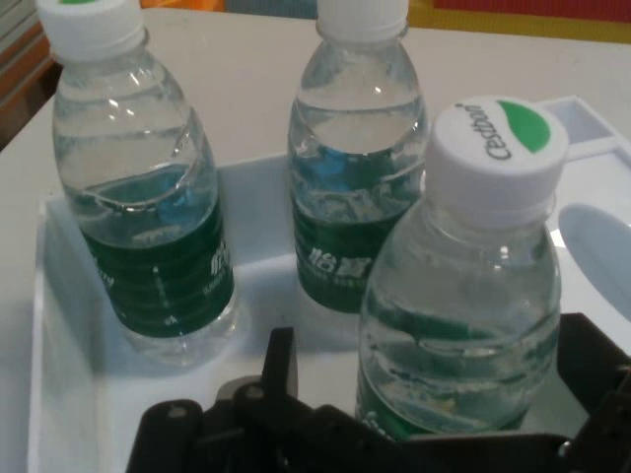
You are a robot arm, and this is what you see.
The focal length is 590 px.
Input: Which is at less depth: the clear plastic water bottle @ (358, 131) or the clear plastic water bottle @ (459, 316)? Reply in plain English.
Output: Weighing the clear plastic water bottle @ (358, 131) against the clear plastic water bottle @ (459, 316) for camera distance, the nearer is the clear plastic water bottle @ (459, 316).
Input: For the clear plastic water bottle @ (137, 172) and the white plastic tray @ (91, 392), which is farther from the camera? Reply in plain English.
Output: When the clear plastic water bottle @ (137, 172) and the white plastic tray @ (91, 392) are compared by camera distance, the farther is the white plastic tray.
